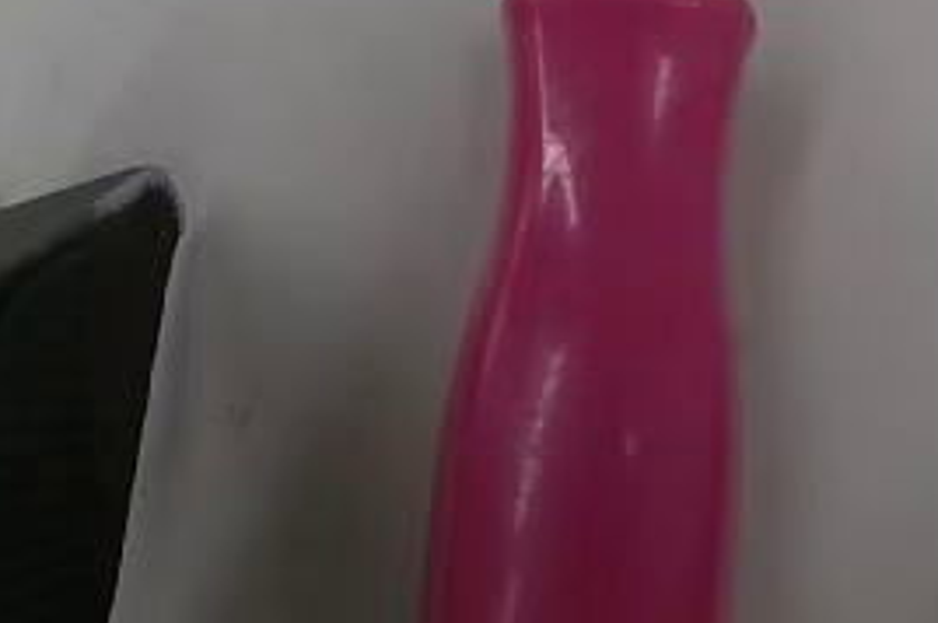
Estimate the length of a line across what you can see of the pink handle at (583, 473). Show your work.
Actual size ≈ 1.9 cm
Edges: (440, 461), (733, 486)
Size in the image = √((733 - 440)² + (486 - 461)²) = 294 px
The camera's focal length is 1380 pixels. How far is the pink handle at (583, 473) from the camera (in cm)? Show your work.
Distance = focal length × actual size / size in the image = 1380 × 1.9 / 294 = 8.9 cm
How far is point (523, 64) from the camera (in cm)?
9.3
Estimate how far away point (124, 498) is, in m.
0.086
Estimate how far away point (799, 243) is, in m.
0.104
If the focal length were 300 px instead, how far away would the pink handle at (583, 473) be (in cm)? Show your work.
Distance = focal length × actual size / size in the image = 300 × 1.9 / 294 = 1.9 cm
